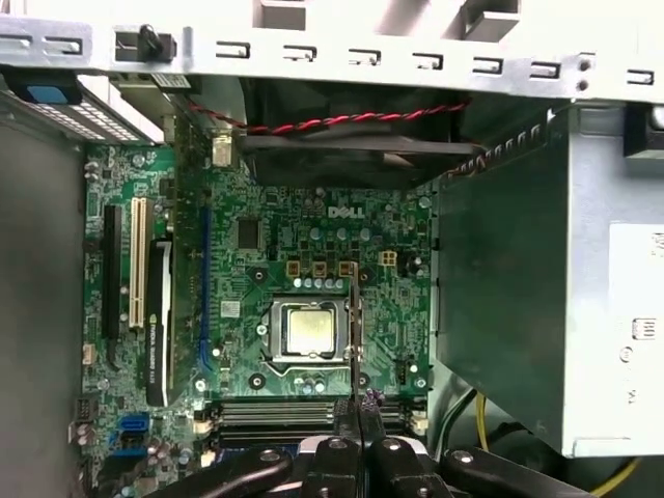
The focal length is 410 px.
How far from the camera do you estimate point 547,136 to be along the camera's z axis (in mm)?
176

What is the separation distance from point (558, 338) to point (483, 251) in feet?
0.258

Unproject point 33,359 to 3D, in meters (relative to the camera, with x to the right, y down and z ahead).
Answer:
(-0.172, 0.061, 0.236)

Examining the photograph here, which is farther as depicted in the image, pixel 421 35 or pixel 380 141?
pixel 421 35

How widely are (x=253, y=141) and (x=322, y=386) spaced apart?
0.195 metres

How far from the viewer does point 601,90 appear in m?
0.149

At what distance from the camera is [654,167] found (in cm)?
16.5

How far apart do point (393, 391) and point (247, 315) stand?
0.395 feet

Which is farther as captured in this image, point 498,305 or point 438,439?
point 438,439

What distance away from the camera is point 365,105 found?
0.154 metres

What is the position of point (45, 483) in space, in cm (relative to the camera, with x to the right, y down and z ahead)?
(-17.3, 13.9, 24.6)

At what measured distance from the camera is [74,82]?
6.02 inches

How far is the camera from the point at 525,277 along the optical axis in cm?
19.3

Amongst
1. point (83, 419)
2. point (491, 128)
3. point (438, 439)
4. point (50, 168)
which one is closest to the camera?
point (491, 128)

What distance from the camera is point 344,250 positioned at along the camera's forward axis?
299mm

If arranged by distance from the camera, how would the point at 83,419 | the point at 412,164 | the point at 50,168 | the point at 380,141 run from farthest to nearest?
the point at 83,419, the point at 50,168, the point at 412,164, the point at 380,141

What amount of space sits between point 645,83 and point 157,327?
242 mm

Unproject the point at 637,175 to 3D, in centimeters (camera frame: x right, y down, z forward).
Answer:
(12.4, -3.2, 16.4)

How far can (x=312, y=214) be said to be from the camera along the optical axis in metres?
0.297

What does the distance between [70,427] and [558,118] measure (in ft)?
1.081

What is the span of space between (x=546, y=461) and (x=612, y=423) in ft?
0.630

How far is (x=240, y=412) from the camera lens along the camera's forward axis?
0.291 metres

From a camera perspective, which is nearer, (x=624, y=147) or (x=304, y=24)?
(x=624, y=147)
